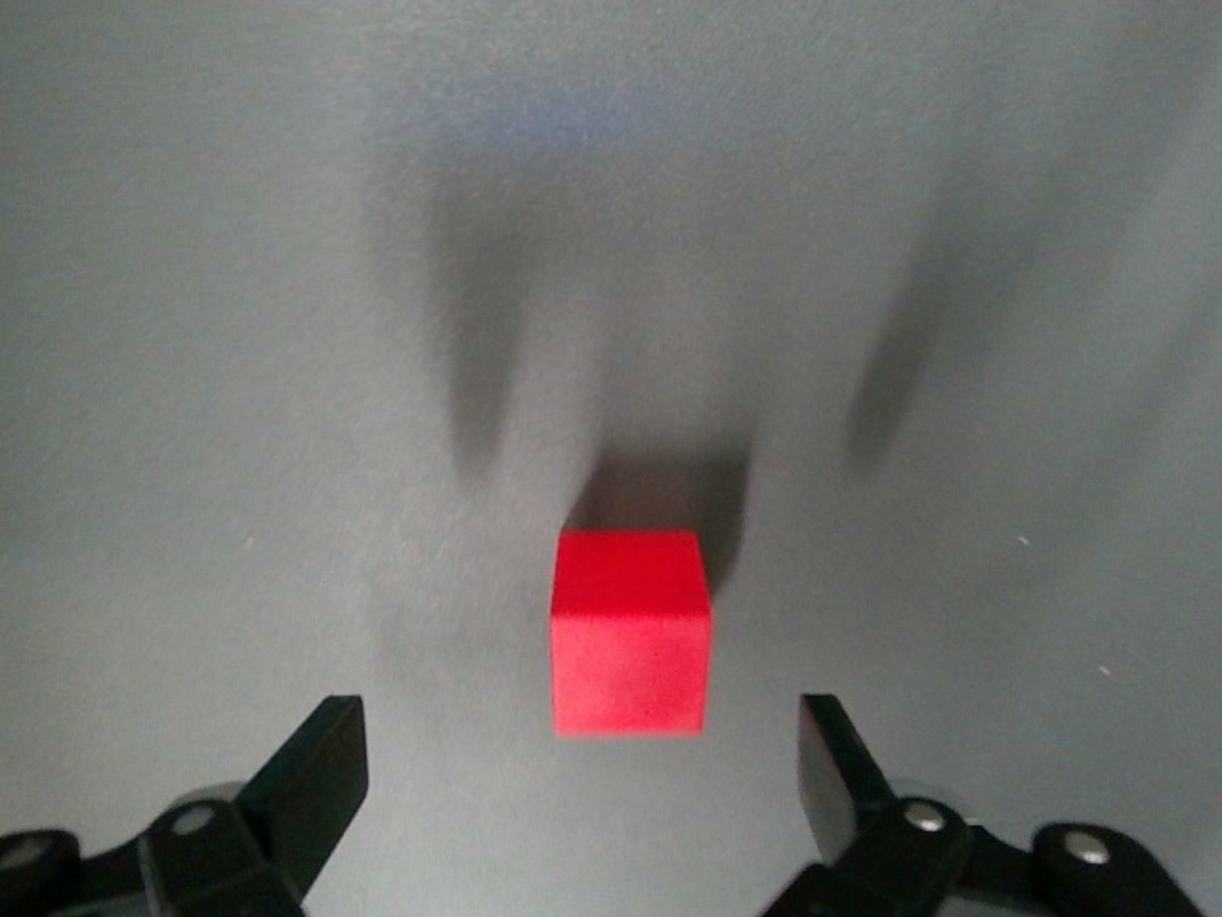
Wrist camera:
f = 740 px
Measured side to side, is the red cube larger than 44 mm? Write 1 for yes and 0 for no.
0
